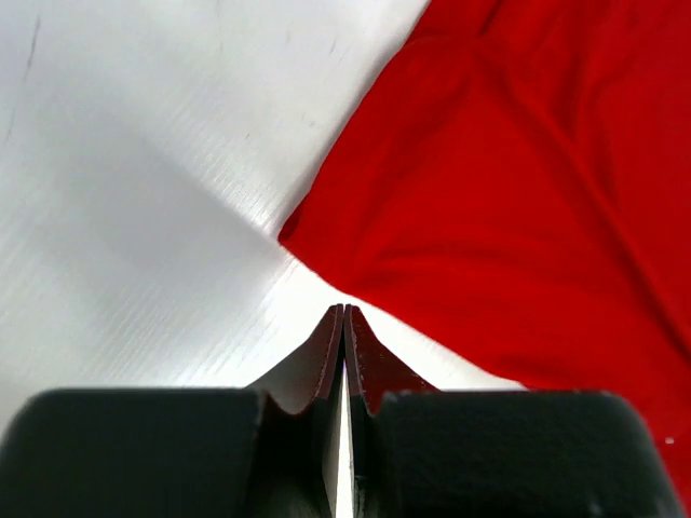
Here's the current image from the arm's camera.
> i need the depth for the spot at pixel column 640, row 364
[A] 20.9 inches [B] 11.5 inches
[B]
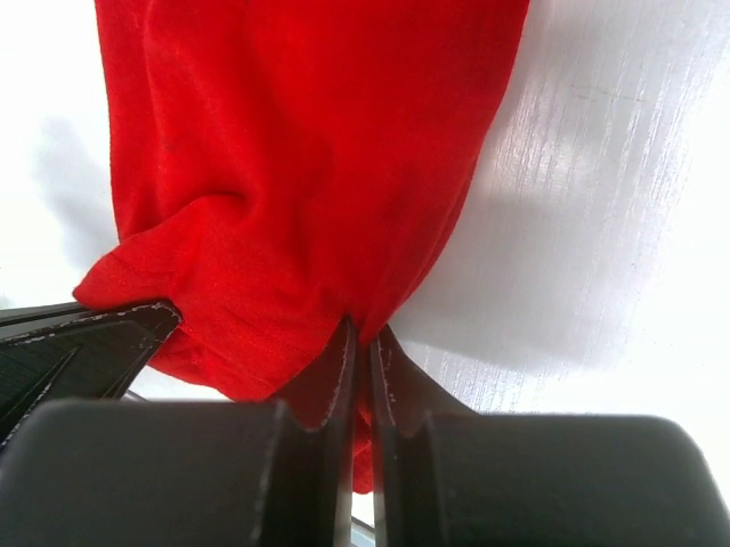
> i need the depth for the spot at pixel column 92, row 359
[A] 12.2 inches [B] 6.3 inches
[B]
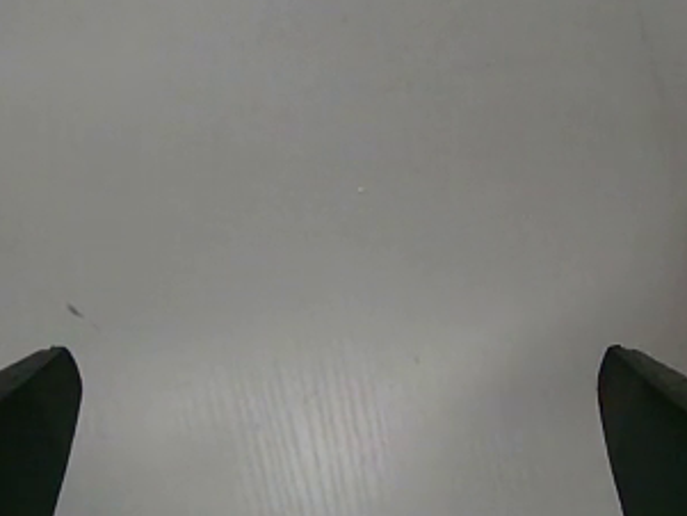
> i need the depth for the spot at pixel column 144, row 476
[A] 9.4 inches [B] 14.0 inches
[B]
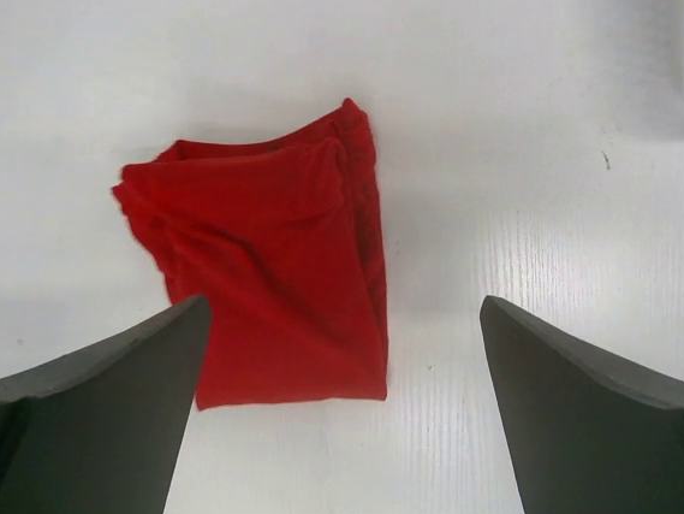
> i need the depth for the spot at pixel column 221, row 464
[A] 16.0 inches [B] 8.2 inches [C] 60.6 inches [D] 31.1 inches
[A]
